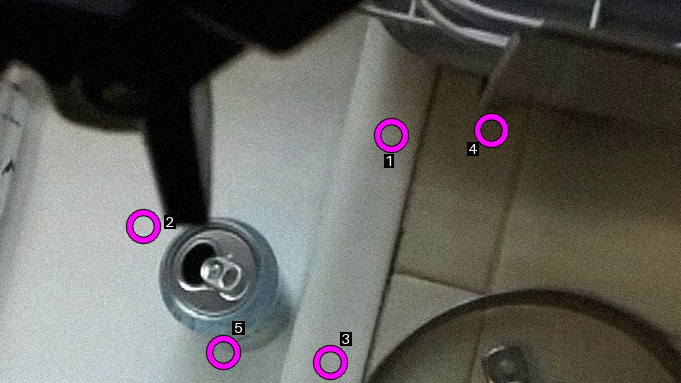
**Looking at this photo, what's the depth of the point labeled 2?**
0.389 metres

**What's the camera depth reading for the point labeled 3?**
0.336 metres

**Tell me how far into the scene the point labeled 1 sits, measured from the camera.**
0.349 metres

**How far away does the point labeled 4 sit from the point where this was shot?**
0.357 metres

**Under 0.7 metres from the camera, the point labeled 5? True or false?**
true

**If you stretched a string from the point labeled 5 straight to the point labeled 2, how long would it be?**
0.060 metres

